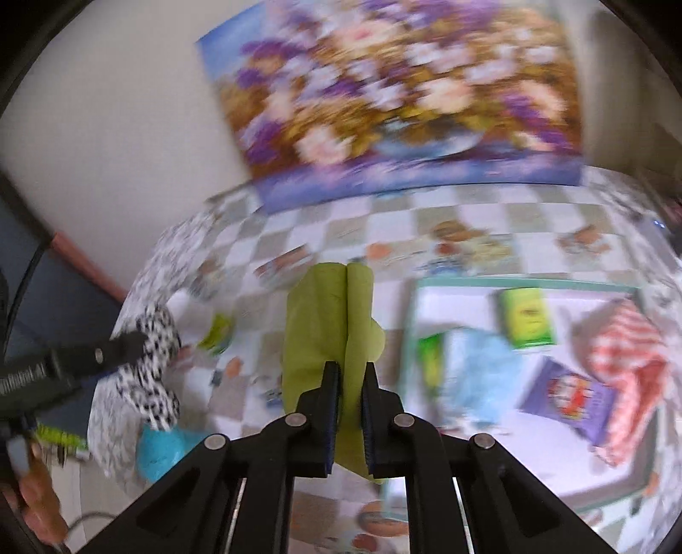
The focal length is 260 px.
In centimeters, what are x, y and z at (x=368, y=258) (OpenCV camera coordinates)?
(3.0, -5.4, 33.5)

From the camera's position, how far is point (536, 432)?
17.0cm

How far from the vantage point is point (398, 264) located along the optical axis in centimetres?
31.6

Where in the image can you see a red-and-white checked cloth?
(627, 362)

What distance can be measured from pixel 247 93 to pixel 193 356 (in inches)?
17.01

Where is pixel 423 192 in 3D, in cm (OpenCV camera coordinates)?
(12.0, -16.6, 36.8)

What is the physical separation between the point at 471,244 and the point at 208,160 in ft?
1.864

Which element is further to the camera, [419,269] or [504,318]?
[419,269]

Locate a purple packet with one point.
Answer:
(567, 396)

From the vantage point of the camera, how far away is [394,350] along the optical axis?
26.4 centimetres

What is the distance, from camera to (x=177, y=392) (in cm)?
32.8

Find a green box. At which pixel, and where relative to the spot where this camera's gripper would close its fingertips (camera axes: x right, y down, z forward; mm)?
[529,318], offset (174, -19, 76)

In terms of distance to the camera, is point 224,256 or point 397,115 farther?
point 224,256

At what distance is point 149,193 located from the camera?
22.28 inches

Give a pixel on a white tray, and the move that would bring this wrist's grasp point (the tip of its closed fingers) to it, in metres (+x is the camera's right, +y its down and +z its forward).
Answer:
(431,298), offset (0.091, -0.037, 0.143)

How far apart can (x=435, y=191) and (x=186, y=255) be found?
53.1 centimetres

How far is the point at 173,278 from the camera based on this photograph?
0.490 metres

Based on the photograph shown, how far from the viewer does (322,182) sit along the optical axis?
0.403 meters

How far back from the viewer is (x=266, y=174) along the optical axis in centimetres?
40.8

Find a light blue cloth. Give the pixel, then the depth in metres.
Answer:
[482,375], 0.181 metres

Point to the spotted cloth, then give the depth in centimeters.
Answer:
[160,341], 13.0 centimeters

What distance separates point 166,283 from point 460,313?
577 mm
